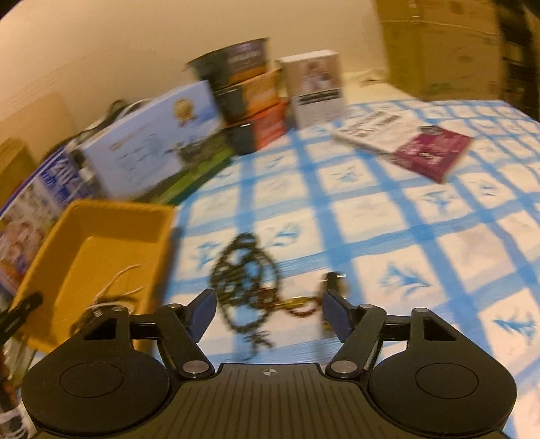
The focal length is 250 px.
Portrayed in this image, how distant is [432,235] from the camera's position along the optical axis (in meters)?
0.266

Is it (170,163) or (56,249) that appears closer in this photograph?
(56,249)

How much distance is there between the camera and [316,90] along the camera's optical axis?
0.518 metres

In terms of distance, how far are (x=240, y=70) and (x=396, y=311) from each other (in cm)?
51.0

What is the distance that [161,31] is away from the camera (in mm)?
788

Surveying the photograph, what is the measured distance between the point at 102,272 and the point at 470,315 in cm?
49.5

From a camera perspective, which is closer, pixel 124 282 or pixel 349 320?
pixel 349 320

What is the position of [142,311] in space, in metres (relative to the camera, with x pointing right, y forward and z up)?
(-0.140, 0.244, -0.087)

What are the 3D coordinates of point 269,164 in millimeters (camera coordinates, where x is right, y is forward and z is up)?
(0, 492, 137)

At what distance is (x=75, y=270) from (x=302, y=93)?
1.945 ft

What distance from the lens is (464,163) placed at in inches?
13.48

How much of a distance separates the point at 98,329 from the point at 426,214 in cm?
35.5

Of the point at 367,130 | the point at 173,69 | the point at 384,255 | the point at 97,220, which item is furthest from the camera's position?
the point at 173,69

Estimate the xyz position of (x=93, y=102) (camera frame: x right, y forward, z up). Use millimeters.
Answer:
(-935, 963, 692)

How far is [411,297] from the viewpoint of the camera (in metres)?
0.221

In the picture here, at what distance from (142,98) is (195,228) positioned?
1.030 m

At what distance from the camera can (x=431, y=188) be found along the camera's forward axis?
32.2 centimetres

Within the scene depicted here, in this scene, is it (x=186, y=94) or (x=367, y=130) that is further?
(x=367, y=130)

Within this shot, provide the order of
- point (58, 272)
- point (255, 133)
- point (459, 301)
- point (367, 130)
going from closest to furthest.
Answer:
point (459, 301) → point (58, 272) → point (367, 130) → point (255, 133)

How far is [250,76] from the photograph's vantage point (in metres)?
0.469

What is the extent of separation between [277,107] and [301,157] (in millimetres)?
167

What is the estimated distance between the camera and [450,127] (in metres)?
0.441

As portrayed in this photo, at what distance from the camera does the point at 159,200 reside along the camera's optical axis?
437 millimetres
